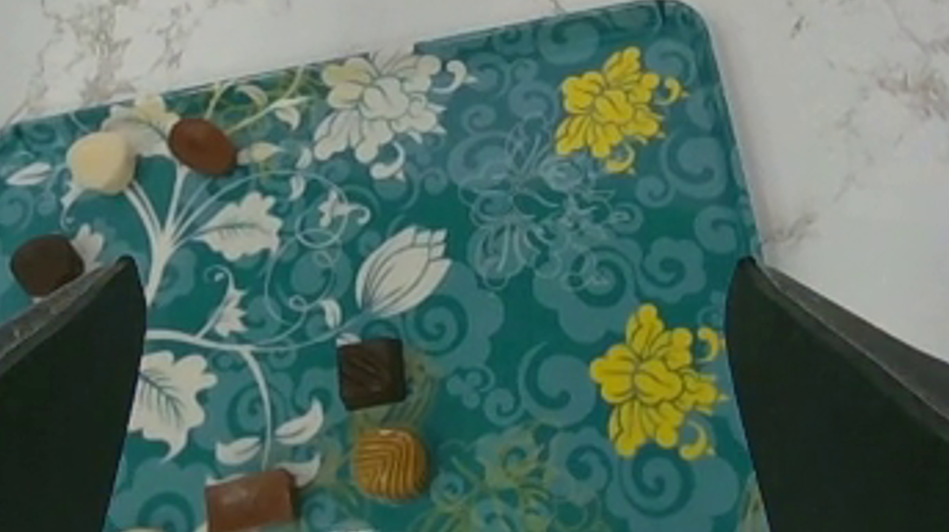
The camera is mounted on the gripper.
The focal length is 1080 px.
If I add a logo on one half, which half makes it overlap the dark round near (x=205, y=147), right or left?
(A) left (B) right
A
To slide the dark round away from the centre of the photo, which side of it should you push on, right or left?
(A) left (B) right
B
